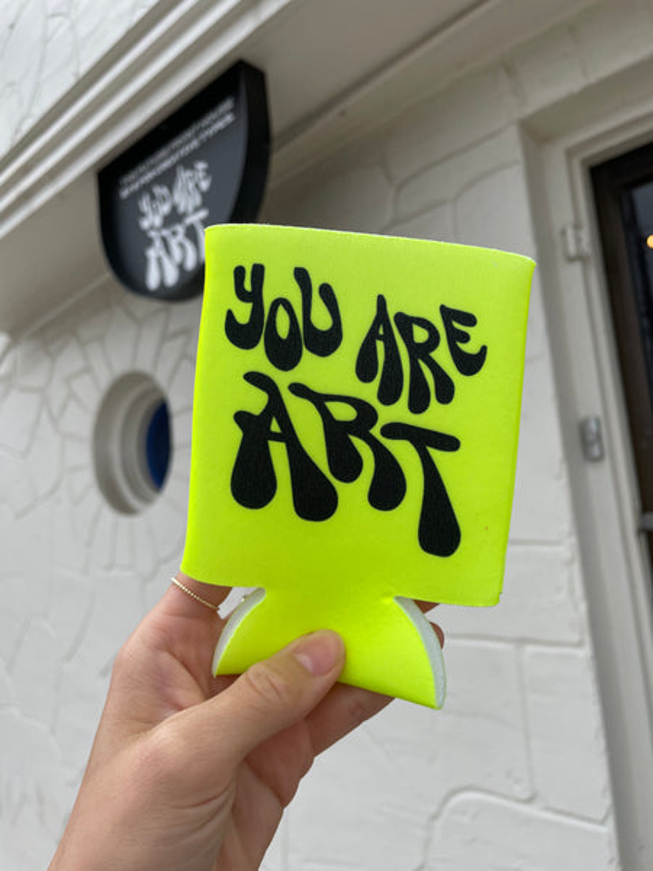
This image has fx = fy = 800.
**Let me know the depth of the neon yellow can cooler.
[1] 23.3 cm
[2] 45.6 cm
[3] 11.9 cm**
1

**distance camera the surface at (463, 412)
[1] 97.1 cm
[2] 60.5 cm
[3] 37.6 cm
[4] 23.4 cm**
4

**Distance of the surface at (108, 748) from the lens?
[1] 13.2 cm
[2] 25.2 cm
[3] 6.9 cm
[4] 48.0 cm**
2

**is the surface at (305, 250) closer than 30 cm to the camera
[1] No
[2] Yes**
2

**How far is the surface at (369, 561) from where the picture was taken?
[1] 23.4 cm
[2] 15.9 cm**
1

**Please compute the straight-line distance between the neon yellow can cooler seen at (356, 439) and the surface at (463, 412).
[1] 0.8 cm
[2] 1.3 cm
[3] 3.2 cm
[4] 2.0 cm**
3

